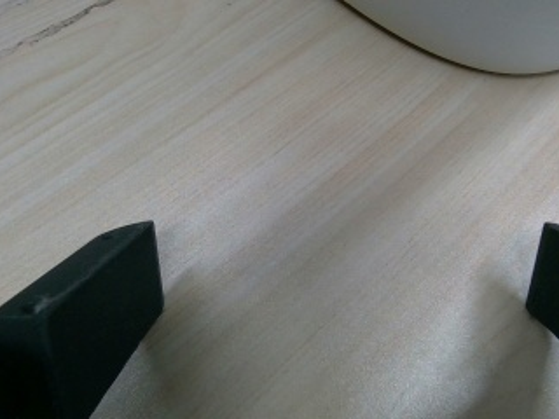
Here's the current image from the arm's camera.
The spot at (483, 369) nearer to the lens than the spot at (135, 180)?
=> Yes
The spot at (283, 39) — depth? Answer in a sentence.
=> From where the picture was taken, the spot at (283, 39) is about 14.5 centimeters away.
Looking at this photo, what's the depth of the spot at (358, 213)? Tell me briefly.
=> The depth of the spot at (358, 213) is 11.0 centimeters.
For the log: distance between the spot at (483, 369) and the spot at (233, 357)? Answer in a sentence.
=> The distance separating the spot at (483, 369) and the spot at (233, 357) is roughly 6.2 centimeters.
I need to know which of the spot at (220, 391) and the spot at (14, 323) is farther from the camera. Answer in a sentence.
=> Of the spot at (220, 391) and the spot at (14, 323), the more remote from the camera is the spot at (220, 391).
